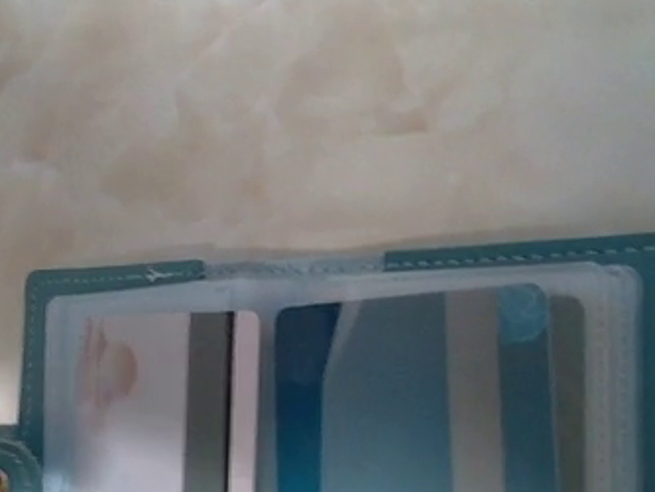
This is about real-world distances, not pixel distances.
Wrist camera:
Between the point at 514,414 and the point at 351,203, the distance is 5.6 cm.
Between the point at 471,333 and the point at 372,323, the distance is 1.9 cm.
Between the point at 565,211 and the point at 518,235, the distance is 0.9 cm.
